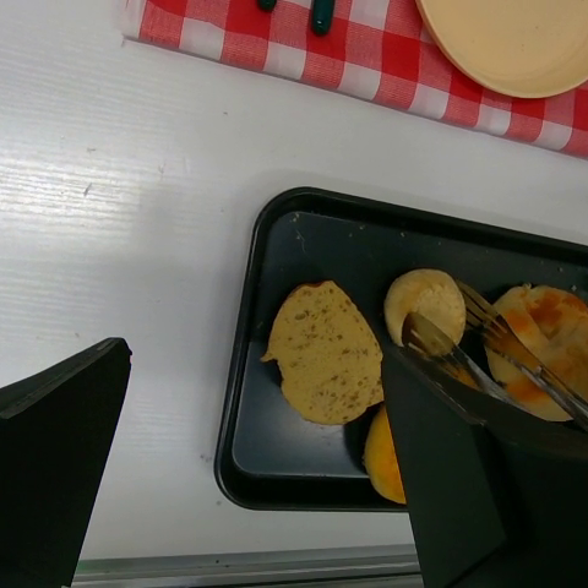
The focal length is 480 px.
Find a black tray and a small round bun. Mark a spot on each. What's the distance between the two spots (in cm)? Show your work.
Black tray: at (281, 462), depth ~ 38.4 cm
Small round bun: at (428, 293), depth ~ 35.2 cm
Gap across the image ~ 17.2 cm
Depth gap = 38.4 - 35.2 = 3.2 cm
Total distance = sqrt(gap across the image**2 + depth gap**2) = sqrt(17.2**2 + 3.2**2) = 17.5 cm
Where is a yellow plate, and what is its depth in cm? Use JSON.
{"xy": [523, 48], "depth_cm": 36.4}
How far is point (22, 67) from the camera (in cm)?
29.4
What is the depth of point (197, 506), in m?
0.37
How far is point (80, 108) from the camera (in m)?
0.31
